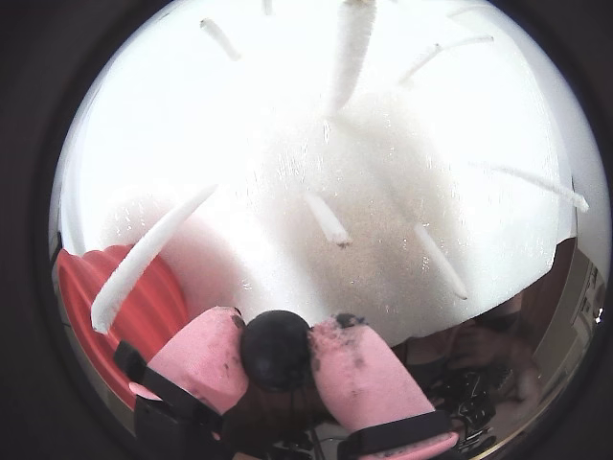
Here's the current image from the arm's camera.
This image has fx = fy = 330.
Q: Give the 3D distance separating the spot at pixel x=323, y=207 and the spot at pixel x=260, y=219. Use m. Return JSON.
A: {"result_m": 0.029}
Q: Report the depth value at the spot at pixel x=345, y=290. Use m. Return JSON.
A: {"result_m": 0.147}
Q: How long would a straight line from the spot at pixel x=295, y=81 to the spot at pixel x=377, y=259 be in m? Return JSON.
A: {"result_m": 0.085}
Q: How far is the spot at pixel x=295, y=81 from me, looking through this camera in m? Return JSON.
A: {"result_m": 0.143}
